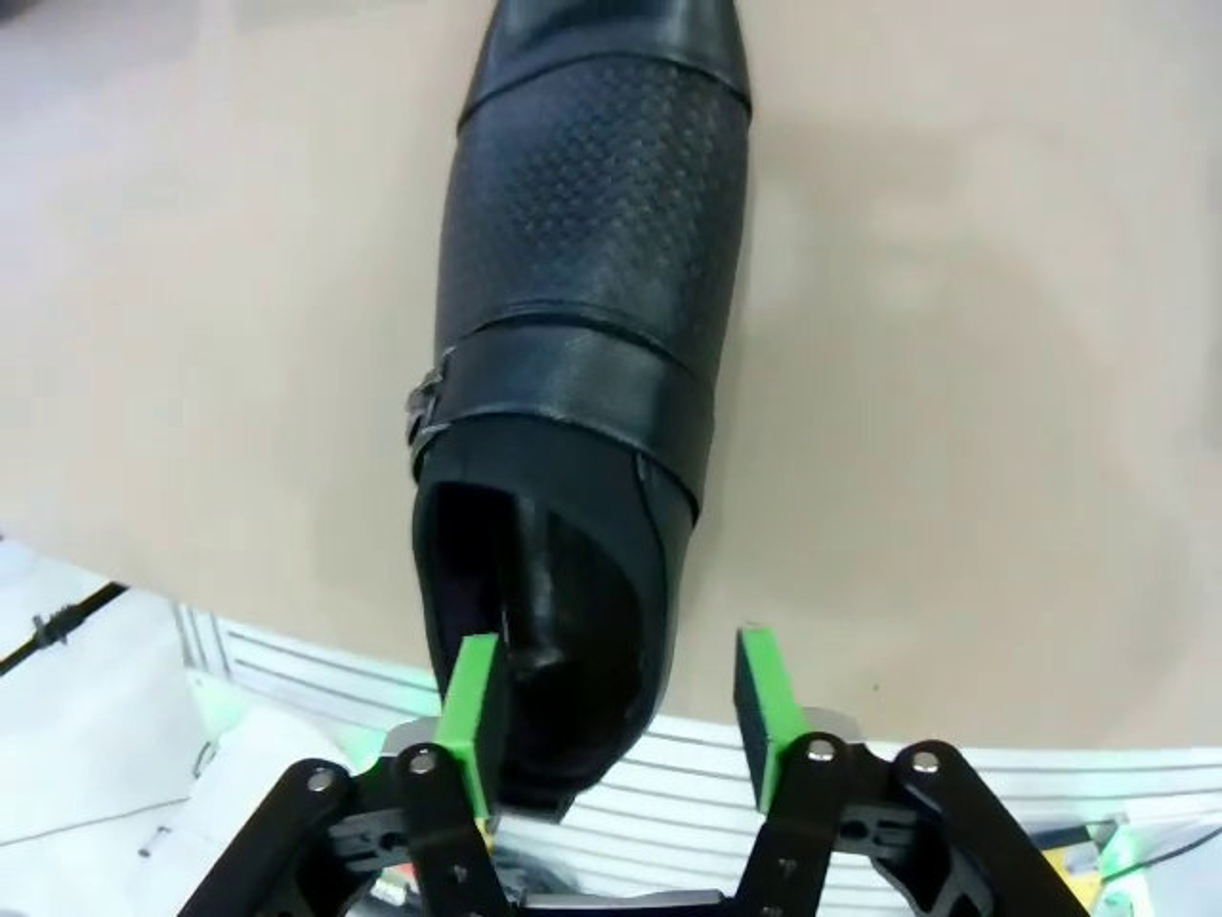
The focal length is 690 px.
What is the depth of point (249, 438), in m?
0.27
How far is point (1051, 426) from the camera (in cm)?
20.1
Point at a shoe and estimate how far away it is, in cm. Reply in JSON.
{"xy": [562, 419], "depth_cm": 14.2}
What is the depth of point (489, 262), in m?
0.16
